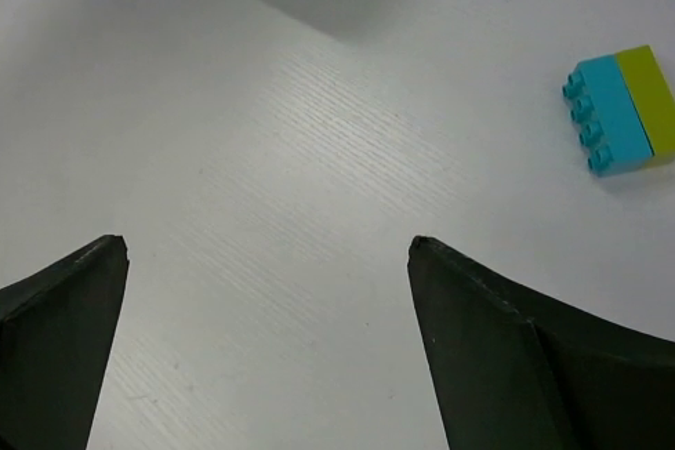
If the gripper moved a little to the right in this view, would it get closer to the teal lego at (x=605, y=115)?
yes
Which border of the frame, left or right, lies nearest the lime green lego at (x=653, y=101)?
right
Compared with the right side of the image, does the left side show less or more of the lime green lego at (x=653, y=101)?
less
